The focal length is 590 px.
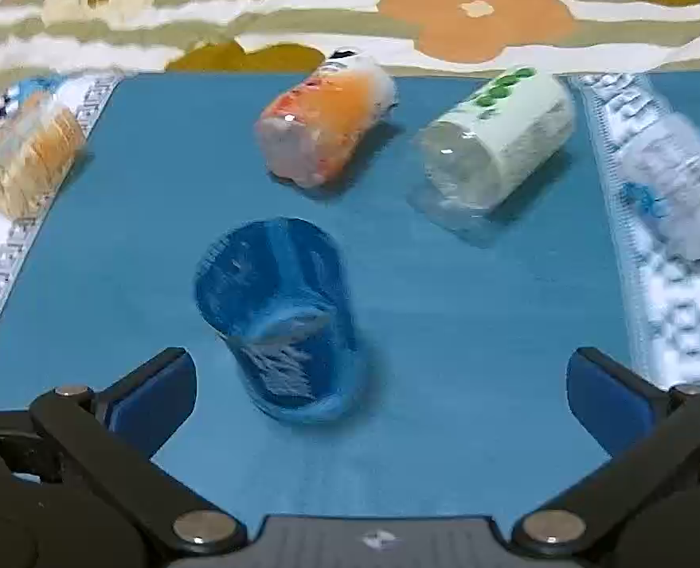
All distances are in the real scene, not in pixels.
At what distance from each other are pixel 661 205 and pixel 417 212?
150 mm

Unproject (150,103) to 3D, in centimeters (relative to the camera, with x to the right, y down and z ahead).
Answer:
(-16.4, -14.4, 45.0)

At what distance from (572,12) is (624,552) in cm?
90.2

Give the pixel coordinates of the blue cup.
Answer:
(281, 318)

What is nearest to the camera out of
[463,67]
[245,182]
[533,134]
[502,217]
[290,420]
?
[290,420]

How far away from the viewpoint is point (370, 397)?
30.2 cm

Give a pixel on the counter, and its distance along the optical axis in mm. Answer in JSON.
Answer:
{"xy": [447, 441], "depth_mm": 285}

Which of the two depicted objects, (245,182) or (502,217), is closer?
(502,217)

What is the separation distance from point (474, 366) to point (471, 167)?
11.4cm

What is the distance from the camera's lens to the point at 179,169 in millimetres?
404

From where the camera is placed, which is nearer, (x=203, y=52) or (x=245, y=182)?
(x=245, y=182)

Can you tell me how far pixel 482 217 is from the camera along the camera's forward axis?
1.178 ft

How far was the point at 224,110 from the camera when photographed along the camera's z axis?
438 mm

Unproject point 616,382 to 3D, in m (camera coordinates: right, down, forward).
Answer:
(0.054, 0.021, 0.111)

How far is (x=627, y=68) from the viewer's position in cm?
68.8

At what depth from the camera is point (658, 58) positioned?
0.690m

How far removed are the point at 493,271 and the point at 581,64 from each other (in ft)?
1.686

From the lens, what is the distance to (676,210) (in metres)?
0.303

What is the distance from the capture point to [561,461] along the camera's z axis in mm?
273
